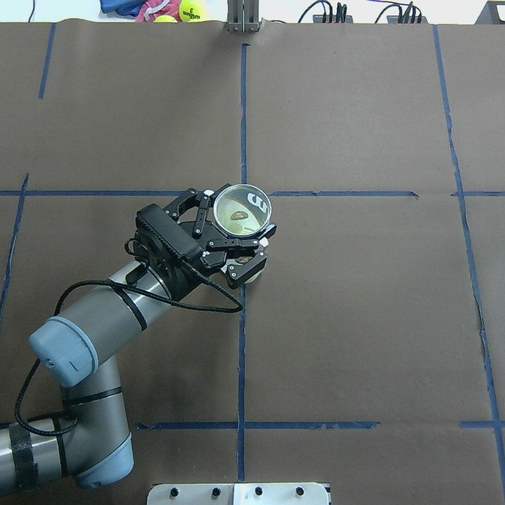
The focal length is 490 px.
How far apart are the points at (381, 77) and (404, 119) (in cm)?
10.4
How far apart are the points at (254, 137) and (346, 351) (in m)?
0.434
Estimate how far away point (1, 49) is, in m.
1.013
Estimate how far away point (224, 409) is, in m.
0.763
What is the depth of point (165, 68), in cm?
99.5
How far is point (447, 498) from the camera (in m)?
0.721
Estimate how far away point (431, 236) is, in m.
0.871
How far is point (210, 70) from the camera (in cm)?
99.2
